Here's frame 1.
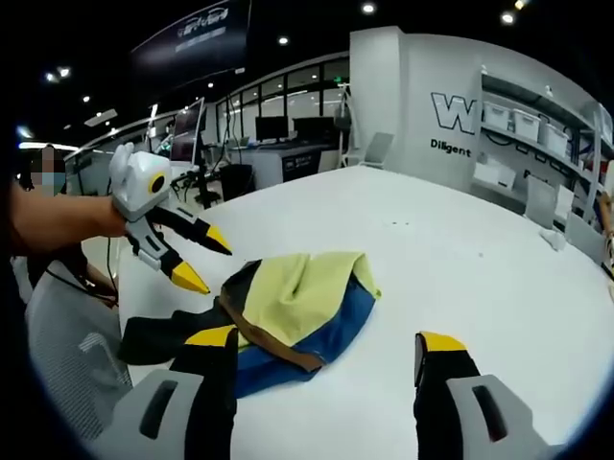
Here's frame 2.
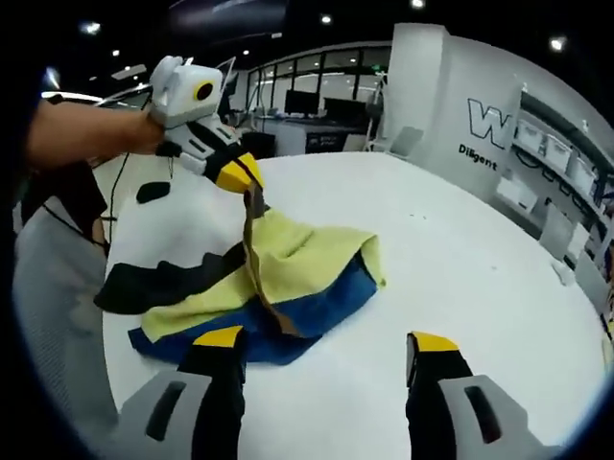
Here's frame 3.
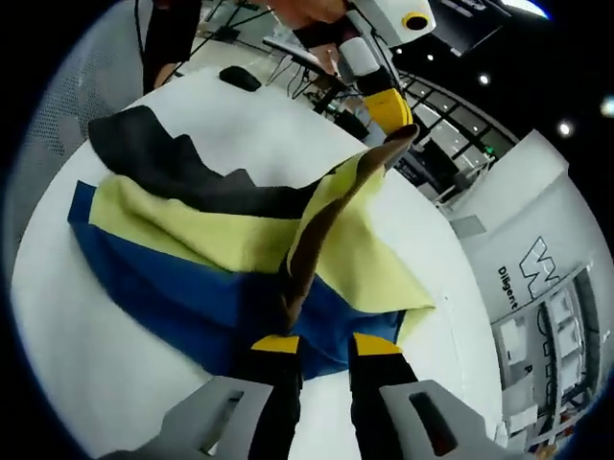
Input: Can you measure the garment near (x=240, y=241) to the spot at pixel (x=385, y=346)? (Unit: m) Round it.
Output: about 0.10 metres
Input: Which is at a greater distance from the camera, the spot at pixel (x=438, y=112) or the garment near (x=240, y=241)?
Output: the spot at pixel (x=438, y=112)
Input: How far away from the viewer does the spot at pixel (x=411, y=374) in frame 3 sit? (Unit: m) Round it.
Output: about 0.06 metres
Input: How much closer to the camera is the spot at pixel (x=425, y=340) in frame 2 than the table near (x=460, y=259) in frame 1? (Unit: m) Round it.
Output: 0.26 metres
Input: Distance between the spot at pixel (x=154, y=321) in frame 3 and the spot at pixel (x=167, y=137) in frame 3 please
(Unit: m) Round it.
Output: about 0.16 metres
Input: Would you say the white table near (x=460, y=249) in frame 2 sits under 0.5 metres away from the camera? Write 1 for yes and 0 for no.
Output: 1
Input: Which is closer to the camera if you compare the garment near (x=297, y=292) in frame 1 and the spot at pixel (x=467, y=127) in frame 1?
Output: the garment near (x=297, y=292) in frame 1
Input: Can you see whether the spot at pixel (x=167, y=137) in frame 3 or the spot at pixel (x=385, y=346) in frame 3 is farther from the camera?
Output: the spot at pixel (x=167, y=137) in frame 3
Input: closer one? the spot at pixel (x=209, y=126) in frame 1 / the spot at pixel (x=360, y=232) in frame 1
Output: the spot at pixel (x=360, y=232) in frame 1
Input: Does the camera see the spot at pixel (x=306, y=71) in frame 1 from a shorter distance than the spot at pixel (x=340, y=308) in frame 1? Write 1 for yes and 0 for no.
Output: 0
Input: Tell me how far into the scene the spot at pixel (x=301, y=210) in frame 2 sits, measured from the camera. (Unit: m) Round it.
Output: about 0.38 metres
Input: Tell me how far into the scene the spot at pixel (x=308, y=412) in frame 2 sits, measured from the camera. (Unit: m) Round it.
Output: about 0.12 metres
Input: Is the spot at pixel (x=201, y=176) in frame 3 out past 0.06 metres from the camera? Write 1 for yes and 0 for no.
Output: 1
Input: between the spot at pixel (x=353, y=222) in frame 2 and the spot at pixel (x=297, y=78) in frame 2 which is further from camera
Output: the spot at pixel (x=297, y=78) in frame 2
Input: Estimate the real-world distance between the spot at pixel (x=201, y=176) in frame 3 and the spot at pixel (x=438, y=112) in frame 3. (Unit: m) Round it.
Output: about 4.84 metres
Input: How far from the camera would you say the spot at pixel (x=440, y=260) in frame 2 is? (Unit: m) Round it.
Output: about 0.31 metres
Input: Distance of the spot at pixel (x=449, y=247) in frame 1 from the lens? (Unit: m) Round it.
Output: about 0.38 metres
